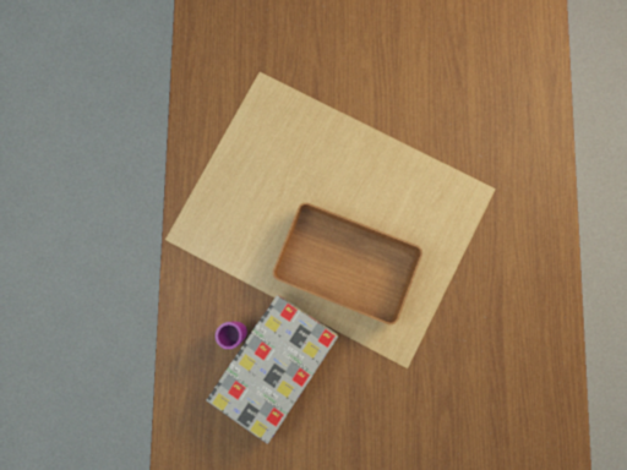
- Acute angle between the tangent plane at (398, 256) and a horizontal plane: 0°
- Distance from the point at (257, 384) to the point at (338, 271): 21.3 cm
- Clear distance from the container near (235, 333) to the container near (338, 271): 8.6 cm
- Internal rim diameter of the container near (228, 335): 3.2 cm
